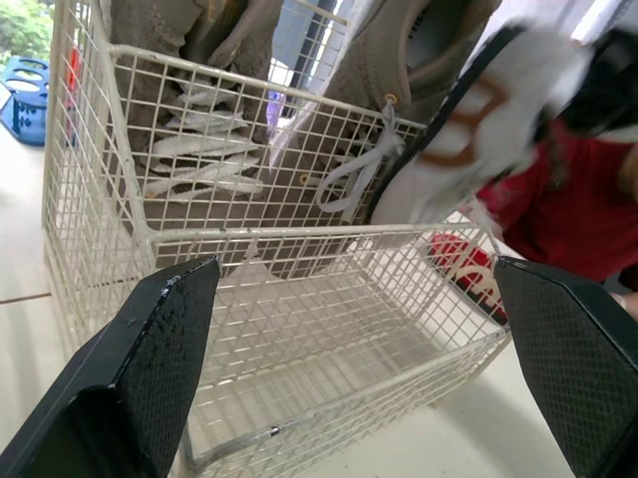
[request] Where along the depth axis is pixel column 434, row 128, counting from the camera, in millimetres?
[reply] 222 mm.
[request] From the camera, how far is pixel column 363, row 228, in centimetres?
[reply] 19.4 cm.
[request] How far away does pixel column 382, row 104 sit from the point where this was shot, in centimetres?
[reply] 24.1 cm.
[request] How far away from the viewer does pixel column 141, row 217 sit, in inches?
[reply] 4.8 in.
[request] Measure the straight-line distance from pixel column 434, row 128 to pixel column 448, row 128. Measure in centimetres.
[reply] 0.8 cm.
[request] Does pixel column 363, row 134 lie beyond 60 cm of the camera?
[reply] No.
